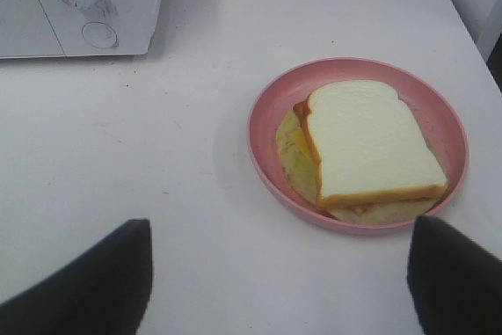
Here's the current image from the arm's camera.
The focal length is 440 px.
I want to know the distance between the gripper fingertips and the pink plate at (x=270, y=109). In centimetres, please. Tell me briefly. 33.8 centimeters.
